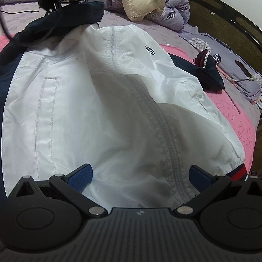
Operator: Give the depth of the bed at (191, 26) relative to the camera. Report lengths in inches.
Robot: 42.4in.
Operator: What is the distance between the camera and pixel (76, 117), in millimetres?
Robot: 154mm.
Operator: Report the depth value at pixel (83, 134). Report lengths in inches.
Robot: 6.0in.
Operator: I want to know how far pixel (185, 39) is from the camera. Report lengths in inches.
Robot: 36.3in.
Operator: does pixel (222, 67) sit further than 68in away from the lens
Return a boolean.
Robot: False
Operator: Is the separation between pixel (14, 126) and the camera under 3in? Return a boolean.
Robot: False
